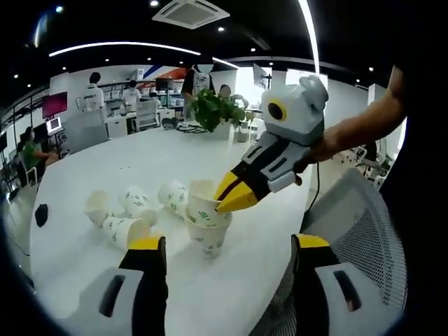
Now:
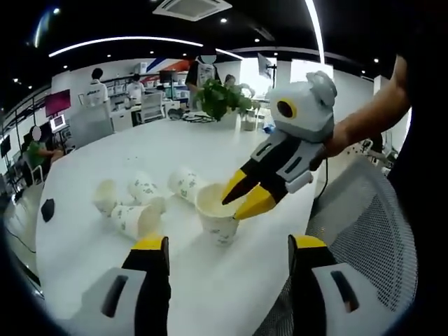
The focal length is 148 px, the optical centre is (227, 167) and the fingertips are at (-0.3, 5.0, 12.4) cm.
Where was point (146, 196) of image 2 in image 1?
[137, 208]
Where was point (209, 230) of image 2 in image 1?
[197, 240]
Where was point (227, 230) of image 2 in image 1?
[213, 241]
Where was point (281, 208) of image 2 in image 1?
[269, 220]
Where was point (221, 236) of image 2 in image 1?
[206, 247]
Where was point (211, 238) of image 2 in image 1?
[199, 248]
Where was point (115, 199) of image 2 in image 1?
[106, 211]
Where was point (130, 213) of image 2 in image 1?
[120, 225]
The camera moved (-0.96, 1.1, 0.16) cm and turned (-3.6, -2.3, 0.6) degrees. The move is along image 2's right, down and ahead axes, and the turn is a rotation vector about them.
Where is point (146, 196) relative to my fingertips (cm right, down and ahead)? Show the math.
In image 1: (137, 208)
Lens distortion: too large to triangulate
Estimated depth: about 25.2 cm
Right of the camera: about -15.6 cm
Down from the camera: about 5.6 cm
From the fingertips = (right, down, depth) - fingertips = (-15.6, 5.6, 25.2) - (-0.3, 5.0, 12.4) = (-15.3, 0.6, 12.8) cm
Would closing now pinch that exact spot? no
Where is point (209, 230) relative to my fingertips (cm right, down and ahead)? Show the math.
In image 1: (197, 240)
Lens distortion: small
With the camera's turn undone = (197, 240) rotated by (3.6, 2.3, -0.6) degrees = (205, 229)
Shift in x = 205 - 209 = -4 px, too small to triangulate
Estimated depth: about 20.0 cm
Right of the camera: about -2.6 cm
Down from the camera: about 9.2 cm
From the fingertips = (right, down, depth) - fingertips = (-2.6, 9.2, 20.0) - (-0.3, 5.0, 12.4) = (-2.3, 4.2, 7.6) cm
Would closing now pinch that exact spot? no
